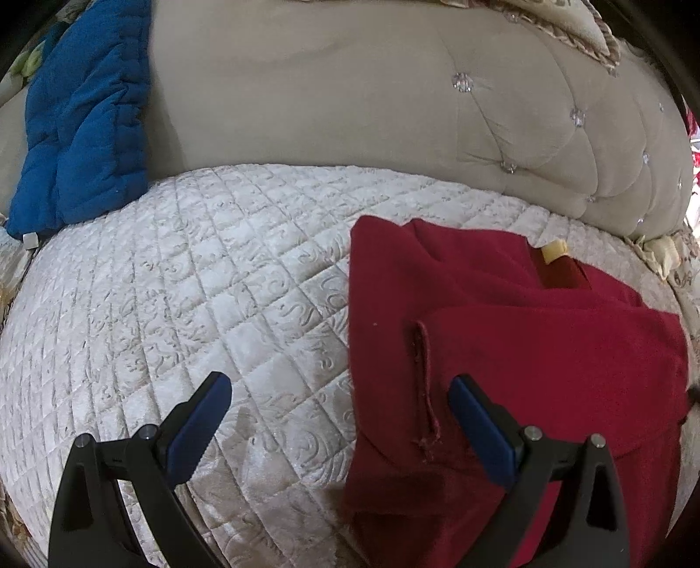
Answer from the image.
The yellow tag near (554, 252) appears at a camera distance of 176 millimeters.
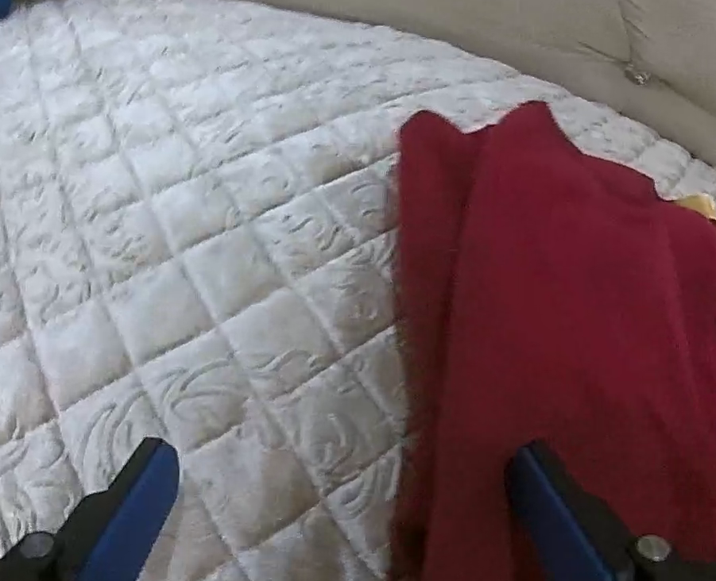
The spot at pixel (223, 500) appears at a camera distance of 130 millimeters.
